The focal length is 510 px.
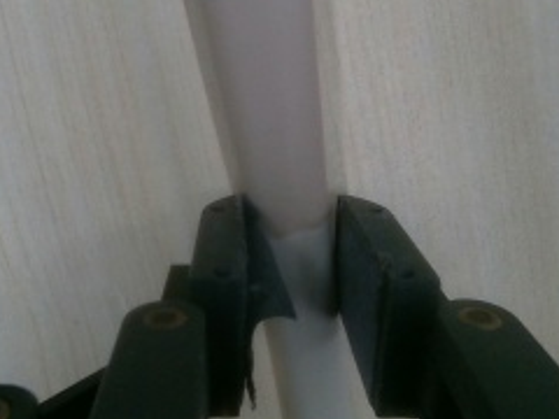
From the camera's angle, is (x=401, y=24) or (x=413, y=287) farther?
(x=401, y=24)

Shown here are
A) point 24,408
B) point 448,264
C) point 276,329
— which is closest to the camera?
point 24,408

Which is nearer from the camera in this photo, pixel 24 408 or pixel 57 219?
pixel 24 408

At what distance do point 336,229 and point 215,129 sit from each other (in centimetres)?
3.2

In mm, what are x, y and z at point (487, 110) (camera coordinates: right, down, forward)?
(46, -22, 116)

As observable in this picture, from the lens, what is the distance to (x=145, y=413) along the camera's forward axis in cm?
5.3

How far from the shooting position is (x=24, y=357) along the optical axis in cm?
11.5

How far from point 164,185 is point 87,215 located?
19 millimetres

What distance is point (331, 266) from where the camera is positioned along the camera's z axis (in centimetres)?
9.8

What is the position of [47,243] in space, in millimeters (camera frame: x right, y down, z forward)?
(-52, 8, 111)

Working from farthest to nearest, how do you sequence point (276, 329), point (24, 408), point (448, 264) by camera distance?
point (448, 264) > point (276, 329) > point (24, 408)

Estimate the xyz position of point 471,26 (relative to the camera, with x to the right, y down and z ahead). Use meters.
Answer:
(0.041, -0.040, 0.112)

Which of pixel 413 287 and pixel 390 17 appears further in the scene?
pixel 390 17

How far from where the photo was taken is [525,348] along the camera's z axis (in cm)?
6.5

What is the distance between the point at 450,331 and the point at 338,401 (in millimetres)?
44

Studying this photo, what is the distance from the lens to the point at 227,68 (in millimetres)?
92

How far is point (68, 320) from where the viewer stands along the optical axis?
0.115 meters

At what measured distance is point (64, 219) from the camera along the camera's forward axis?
11.0 centimetres

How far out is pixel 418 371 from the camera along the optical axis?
7.7cm

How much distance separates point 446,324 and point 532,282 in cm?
6.7

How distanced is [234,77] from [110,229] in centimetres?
4.6

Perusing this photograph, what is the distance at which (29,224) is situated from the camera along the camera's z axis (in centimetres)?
11.0
